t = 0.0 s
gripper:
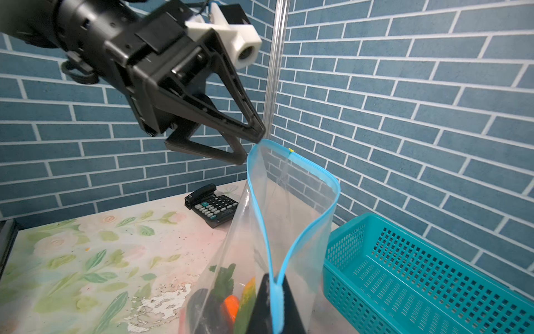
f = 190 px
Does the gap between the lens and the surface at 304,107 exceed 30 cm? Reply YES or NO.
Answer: YES.
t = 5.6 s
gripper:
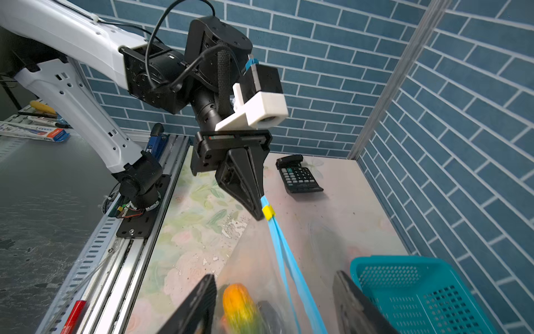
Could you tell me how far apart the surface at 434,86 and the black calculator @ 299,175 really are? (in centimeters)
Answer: 46.8 cm.
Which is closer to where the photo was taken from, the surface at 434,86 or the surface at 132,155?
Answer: The surface at 132,155.
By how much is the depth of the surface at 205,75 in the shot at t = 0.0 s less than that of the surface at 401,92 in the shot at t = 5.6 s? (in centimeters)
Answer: 52.3 cm.
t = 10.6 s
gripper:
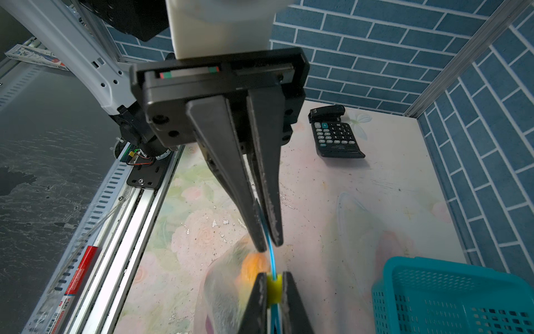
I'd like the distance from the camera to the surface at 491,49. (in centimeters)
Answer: 46.7 cm.
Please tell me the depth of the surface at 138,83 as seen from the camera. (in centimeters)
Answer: 10.2 cm.
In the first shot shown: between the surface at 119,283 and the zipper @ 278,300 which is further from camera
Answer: The surface at 119,283.
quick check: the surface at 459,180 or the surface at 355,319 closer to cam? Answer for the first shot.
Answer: The surface at 355,319.
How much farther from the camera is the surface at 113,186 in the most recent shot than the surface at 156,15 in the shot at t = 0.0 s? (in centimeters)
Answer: 30.2 cm.
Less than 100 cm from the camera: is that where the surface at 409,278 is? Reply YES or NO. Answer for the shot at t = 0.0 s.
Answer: YES.
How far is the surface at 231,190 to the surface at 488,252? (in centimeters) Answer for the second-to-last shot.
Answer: 57.3 cm.
